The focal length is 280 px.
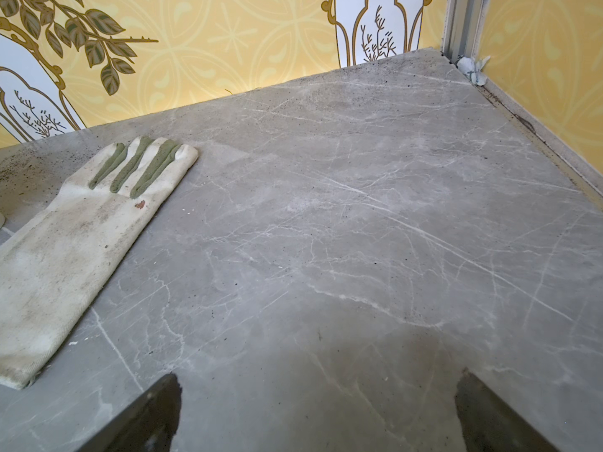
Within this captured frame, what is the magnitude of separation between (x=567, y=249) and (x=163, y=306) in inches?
11.06

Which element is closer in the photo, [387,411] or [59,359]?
[387,411]

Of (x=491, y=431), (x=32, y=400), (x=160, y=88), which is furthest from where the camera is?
(x=160, y=88)

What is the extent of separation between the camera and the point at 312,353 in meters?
0.169

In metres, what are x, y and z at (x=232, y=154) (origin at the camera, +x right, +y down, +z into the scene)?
(-0.077, -0.076, 0.324)

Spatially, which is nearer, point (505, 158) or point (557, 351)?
point (557, 351)

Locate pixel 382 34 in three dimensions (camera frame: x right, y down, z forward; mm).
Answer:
(115, -251, 395)

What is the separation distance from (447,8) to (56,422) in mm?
552

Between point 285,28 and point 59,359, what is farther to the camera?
point 285,28

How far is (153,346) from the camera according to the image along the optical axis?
0.192 metres

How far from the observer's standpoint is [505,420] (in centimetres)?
7.1

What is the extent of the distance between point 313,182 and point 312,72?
242 mm

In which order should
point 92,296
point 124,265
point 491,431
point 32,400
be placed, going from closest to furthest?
point 491,431 < point 32,400 < point 92,296 < point 124,265

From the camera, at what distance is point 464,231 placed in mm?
203

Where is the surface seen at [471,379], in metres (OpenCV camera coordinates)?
(0.054, 0.046, 0.088)

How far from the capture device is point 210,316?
0.651 feet

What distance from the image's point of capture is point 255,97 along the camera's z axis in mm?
430

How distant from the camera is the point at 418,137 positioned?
286 mm

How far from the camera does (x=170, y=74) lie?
17.02 inches

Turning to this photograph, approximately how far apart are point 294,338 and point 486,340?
11.1 cm

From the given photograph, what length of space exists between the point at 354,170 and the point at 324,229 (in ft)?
0.241

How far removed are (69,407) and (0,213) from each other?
10.28 inches

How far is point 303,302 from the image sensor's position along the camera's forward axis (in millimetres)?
192
